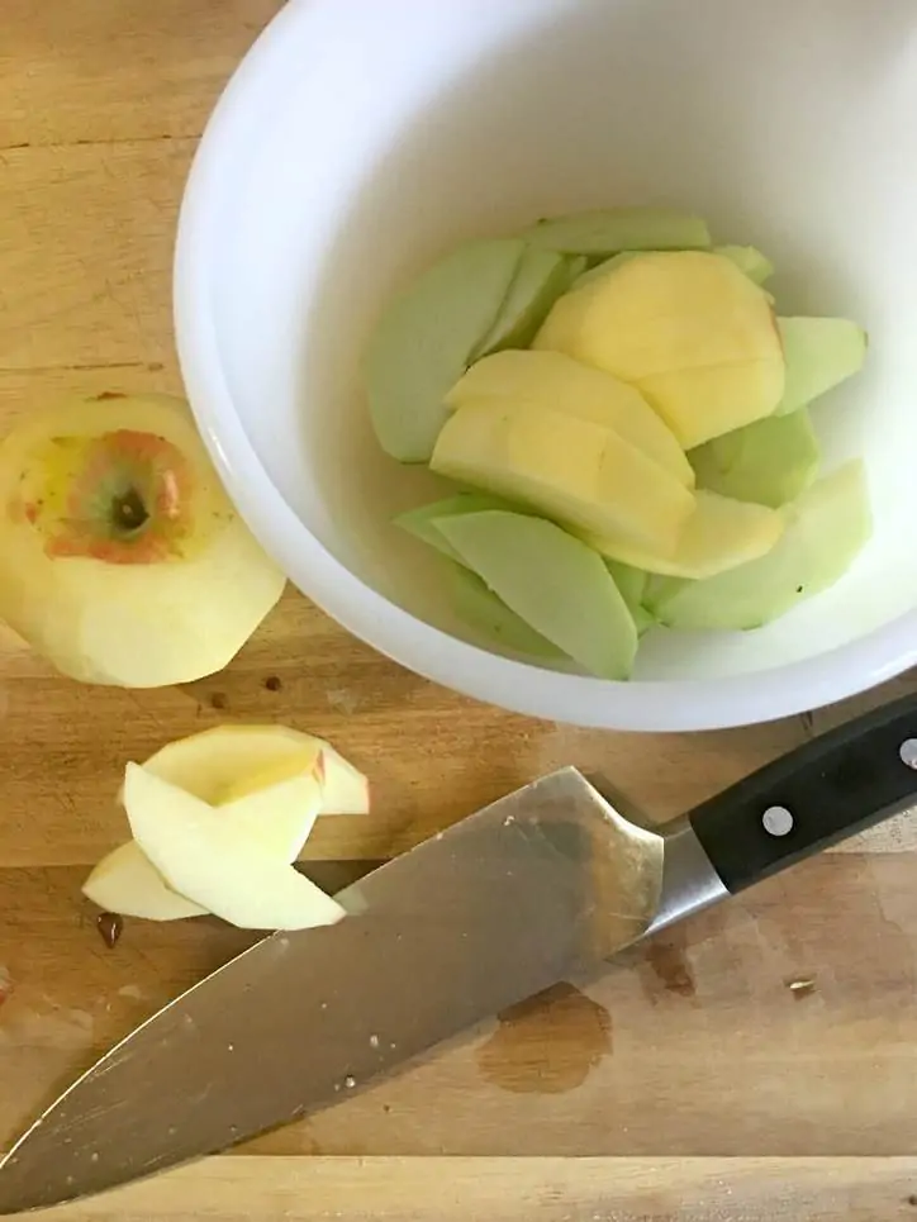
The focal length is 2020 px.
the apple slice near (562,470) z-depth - 0.546 m
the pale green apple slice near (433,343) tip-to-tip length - 0.069 m
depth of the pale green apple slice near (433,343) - 0.591 m
